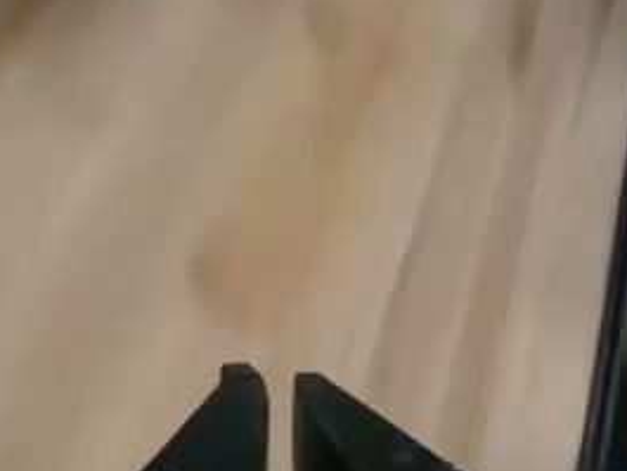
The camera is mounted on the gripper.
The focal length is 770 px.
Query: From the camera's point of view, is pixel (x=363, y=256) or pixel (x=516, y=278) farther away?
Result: Pixel (x=516, y=278)
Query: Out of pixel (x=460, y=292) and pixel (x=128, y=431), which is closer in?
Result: Pixel (x=128, y=431)
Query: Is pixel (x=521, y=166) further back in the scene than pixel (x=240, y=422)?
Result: Yep
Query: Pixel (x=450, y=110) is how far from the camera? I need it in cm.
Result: Approximately 43.9 cm
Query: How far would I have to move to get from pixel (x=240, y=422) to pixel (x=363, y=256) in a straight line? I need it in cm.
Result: Approximately 27.6 cm
